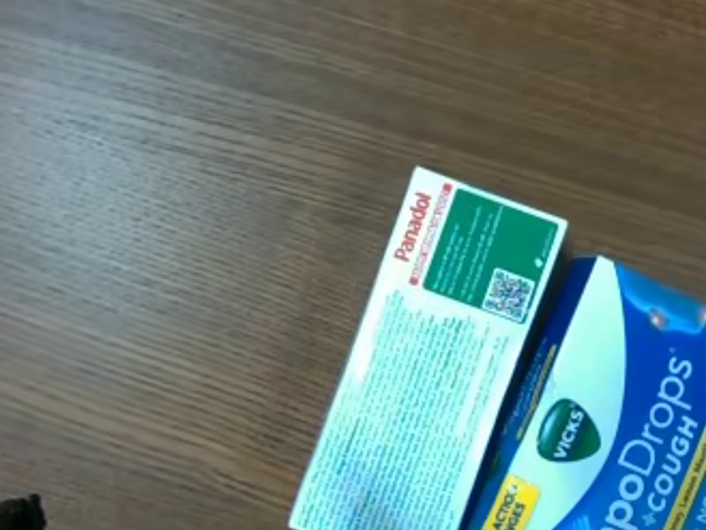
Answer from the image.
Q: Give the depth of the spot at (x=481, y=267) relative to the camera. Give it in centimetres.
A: Roughly 21.6 cm.
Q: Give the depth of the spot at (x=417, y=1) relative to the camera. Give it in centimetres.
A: Roughly 24.8 cm.
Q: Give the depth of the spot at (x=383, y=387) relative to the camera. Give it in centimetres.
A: Roughly 21.5 cm.
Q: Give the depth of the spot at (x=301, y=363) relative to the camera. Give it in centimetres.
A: Roughly 23.9 cm.
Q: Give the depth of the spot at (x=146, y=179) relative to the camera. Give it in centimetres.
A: Roughly 24.4 cm.
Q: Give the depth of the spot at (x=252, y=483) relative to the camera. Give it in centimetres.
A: Roughly 23.7 cm.
